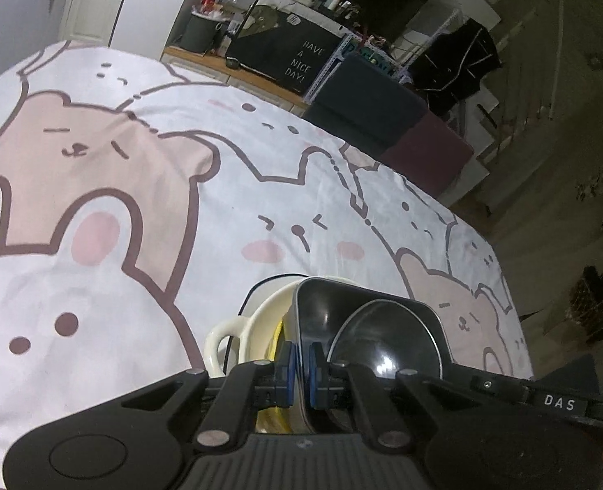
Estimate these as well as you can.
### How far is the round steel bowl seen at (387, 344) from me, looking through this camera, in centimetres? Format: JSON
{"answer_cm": 20.7}

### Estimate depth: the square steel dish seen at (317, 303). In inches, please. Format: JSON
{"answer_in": 7.7}

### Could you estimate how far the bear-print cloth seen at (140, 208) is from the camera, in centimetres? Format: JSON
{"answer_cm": 27.9}

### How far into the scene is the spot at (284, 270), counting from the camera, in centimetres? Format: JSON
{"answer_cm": 32.9}

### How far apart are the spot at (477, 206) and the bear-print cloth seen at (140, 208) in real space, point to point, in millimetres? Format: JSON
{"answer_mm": 3379}

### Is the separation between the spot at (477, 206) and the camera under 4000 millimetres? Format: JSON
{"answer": true}

